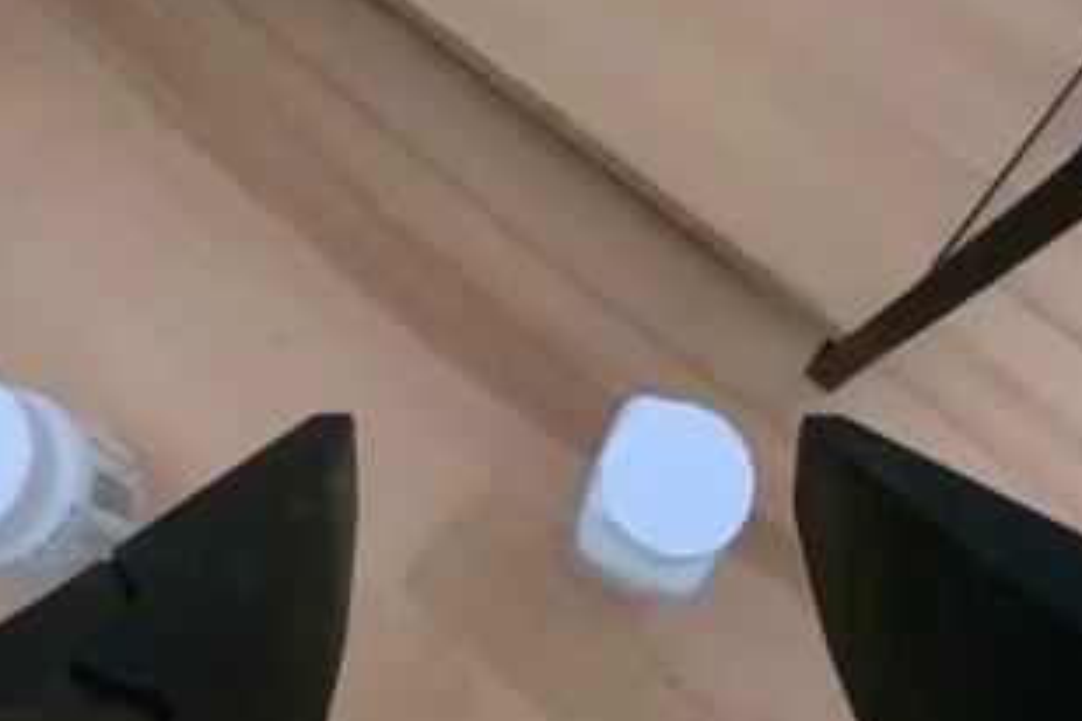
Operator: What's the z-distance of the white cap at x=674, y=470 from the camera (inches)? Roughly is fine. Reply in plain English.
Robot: Close to 11 inches.
